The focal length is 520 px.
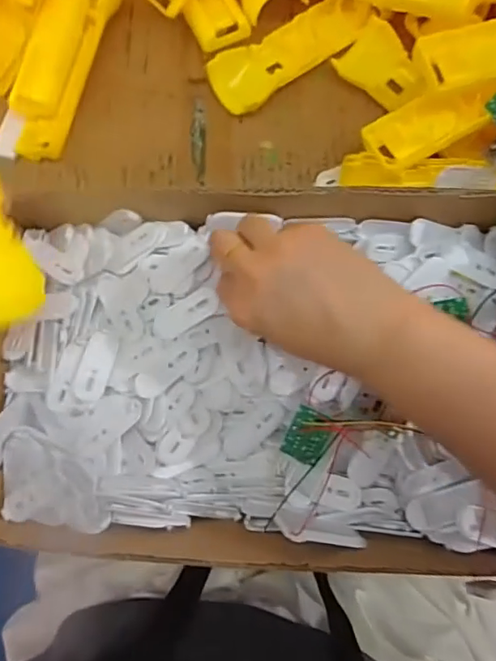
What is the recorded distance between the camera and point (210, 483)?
357 millimetres

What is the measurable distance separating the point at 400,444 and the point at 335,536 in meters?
0.072

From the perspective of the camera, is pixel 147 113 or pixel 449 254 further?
pixel 147 113

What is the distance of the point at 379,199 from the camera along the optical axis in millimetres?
334

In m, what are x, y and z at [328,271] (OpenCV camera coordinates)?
(0.041, -0.030, 0.266)

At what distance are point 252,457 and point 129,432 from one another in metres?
0.087

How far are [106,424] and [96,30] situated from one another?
315 mm

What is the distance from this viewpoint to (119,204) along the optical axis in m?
0.418

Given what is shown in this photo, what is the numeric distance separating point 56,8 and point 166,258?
22.6 centimetres

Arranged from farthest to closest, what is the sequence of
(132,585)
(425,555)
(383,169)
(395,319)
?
1. (132,585)
2. (383,169)
3. (425,555)
4. (395,319)

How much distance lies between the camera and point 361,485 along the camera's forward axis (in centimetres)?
33.8

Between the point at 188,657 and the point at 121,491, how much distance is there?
0.404 feet

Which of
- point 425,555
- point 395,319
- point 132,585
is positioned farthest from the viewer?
point 132,585

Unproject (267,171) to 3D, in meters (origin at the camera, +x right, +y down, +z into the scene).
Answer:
(0.015, -0.130, 0.426)

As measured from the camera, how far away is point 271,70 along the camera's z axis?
427 millimetres

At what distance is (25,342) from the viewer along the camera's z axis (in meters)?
0.359

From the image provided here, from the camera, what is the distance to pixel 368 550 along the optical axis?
0.327 metres

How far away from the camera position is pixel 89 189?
16.68 inches

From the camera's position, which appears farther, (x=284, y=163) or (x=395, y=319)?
(x=284, y=163)

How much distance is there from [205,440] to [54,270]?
6.15 inches

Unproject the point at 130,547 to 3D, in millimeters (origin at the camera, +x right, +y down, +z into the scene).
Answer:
(-72, 133, 320)

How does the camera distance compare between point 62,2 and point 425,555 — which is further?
point 62,2

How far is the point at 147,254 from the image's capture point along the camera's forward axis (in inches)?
14.40
